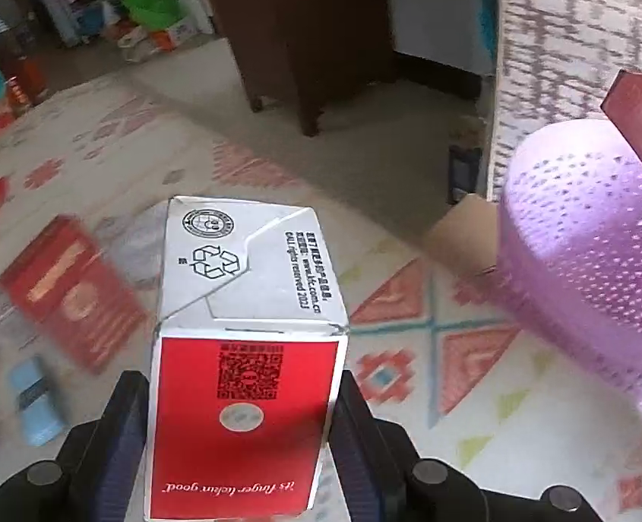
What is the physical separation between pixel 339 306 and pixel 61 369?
0.811 ft

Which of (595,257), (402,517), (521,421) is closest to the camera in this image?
(402,517)

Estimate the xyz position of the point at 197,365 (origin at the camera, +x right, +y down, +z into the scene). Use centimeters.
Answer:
(-2.5, 2.1, 9.1)

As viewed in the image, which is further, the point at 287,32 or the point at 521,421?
the point at 287,32

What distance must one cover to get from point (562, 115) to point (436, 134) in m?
1.116

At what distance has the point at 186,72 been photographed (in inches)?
92.88

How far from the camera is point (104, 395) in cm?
25.0

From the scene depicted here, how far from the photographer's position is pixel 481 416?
0.690 feet

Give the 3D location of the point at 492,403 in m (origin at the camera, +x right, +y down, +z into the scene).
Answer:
(0.087, 0.069, 0.214)

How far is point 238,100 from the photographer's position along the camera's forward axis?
2.005 meters

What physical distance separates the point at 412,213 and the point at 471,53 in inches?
27.57

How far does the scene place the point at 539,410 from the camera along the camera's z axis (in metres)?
0.206

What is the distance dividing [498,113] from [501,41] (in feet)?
0.332

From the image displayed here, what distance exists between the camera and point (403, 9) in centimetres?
160.7

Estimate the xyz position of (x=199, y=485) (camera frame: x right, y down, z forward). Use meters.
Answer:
(-0.027, 0.054, 0.100)

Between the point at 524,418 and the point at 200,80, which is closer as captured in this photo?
the point at 524,418

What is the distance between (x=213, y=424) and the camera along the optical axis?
9.6cm

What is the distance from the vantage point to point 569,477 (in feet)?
0.591

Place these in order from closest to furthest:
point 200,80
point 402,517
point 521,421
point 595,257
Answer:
1. point 402,517
2. point 521,421
3. point 595,257
4. point 200,80

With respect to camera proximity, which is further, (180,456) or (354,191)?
(354,191)

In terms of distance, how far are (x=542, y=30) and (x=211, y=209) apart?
535 mm

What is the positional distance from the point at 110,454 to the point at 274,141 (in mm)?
1724

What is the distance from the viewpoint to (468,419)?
0.211m
